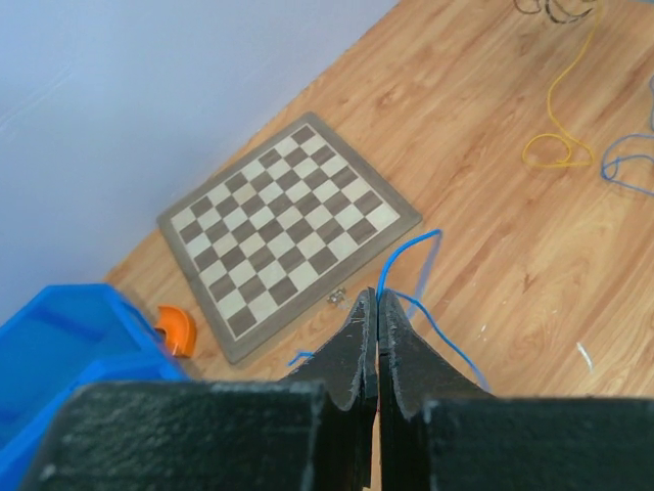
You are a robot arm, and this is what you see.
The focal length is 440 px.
Relative to the camera, the chequered wooden chessboard at pixel (293, 217) sits at a depth of 59.8 cm.
The chequered wooden chessboard at pixel (293, 217) has a width of 28.6 cm.
The segment joining the chequered wooden chessboard at pixel (293, 217) and the blue bin at pixel (77, 340) has a length of 32.3 cm.
